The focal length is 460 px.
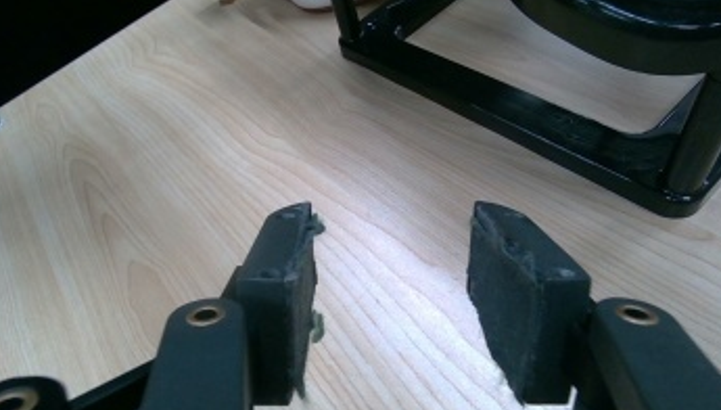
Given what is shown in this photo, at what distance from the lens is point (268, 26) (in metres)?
0.43

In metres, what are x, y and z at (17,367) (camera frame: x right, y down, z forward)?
(-0.204, 0.097, 0.265)

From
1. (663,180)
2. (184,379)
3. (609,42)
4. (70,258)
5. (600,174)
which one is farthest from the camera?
(70,258)

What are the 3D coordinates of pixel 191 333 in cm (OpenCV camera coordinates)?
(-2.4, 1.9, 6.5)

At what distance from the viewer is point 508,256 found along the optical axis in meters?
0.08

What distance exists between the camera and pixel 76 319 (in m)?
0.28

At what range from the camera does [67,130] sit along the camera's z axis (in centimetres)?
41.0

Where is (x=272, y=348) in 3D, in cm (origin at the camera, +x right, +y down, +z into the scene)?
(-1.4, 2.4, 7.4)

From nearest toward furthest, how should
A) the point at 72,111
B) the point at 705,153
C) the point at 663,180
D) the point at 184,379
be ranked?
the point at 184,379
the point at 705,153
the point at 663,180
the point at 72,111

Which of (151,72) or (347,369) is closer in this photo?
(347,369)

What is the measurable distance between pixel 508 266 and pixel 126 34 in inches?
21.35

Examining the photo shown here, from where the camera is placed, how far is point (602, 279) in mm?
210

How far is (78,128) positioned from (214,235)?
0.22m

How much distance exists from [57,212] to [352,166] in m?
0.23

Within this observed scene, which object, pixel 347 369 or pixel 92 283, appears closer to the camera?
pixel 347 369

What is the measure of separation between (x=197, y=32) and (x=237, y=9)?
47 mm

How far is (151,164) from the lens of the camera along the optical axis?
34.9 centimetres

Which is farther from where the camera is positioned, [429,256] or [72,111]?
[72,111]

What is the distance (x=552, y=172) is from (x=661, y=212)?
0.182 feet

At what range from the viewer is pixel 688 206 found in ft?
0.69

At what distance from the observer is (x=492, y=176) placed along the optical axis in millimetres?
261

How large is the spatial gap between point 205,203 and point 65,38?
1.986 feet

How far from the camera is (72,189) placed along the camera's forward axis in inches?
13.98
